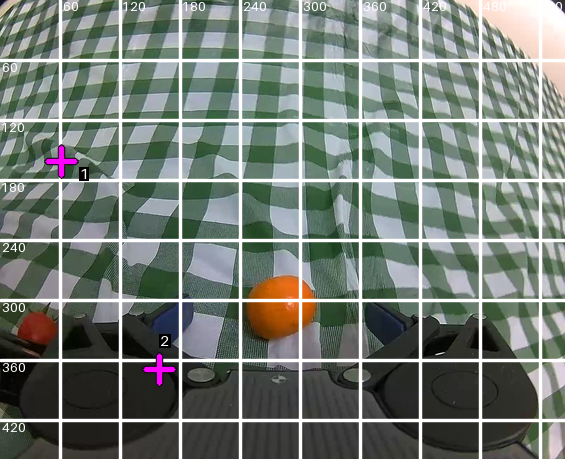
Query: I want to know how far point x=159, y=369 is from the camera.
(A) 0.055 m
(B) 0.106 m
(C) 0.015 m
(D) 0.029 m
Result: A
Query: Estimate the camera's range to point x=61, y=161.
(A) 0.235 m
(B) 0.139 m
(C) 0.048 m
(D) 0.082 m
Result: A
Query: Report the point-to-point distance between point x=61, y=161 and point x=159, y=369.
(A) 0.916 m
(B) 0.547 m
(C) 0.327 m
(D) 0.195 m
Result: C
